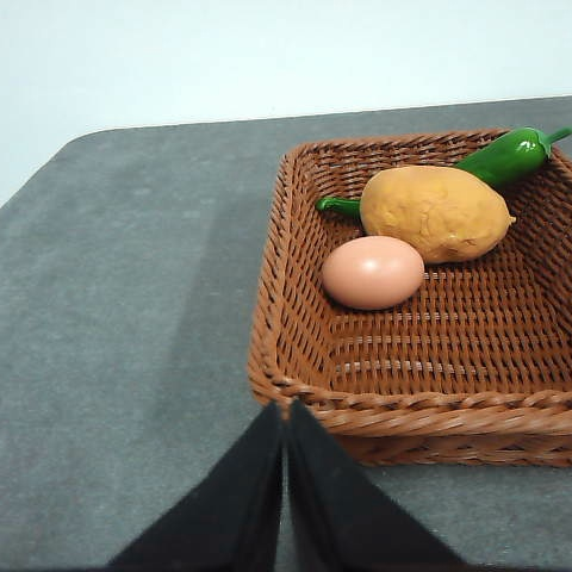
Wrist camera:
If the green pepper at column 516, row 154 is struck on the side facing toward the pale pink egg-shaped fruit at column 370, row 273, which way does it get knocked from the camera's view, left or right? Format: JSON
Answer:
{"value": "right"}
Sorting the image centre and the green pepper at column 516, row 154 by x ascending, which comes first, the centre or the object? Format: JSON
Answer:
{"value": "the centre"}
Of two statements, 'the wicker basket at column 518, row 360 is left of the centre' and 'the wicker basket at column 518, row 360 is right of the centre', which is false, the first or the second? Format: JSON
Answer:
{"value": "the first"}
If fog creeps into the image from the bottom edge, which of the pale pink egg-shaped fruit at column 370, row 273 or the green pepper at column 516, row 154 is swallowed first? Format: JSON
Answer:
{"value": "the pale pink egg-shaped fruit"}
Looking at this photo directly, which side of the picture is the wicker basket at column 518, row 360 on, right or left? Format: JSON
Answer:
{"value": "right"}
